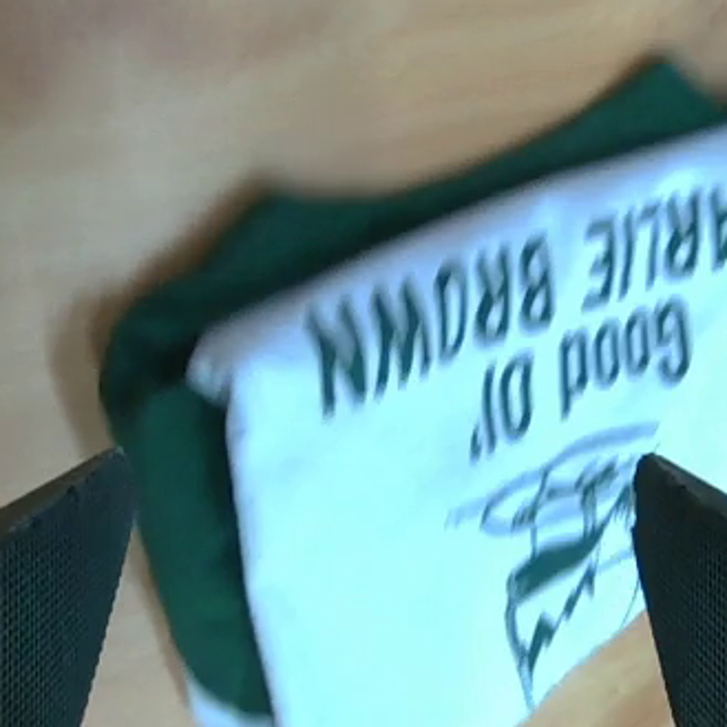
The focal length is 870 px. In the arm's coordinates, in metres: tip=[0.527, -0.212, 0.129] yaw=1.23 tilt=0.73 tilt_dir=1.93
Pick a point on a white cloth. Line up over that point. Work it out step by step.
White cloth: pixel (447, 407)
Spot straight below the gripper: (163, 301)
Error right in the image ≈ 0.078 m
Error up in the image ≈ -0.044 m
Image right, in the arm's axes = (cos(yaw), sin(yaw)) = (cos(1.23), sin(1.23)) = (0.334, 0.942)
Image up, in the arm's axes = (-sin(yaw), cos(yaw)) = (-0.942, 0.334)
Move = error right × image right + error up × image up = 0.078 × (0.334, 0.942) + (-0.044) × (-0.942, 0.334) = (0.068, 0.059) m
Target = tip + move = (0.527, -0.212) + (0.068, 0.059) = (0.595, -0.153) m
Distance to move = √(0.068² + 0.059²) = 0.090 m
Lined up to begin with (within 0.02 m)? 0.090 ≥ 0.02, so no
